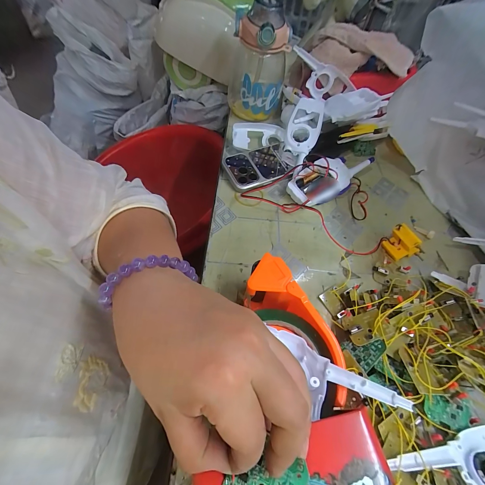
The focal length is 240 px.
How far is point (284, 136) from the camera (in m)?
0.414
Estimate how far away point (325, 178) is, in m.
0.376
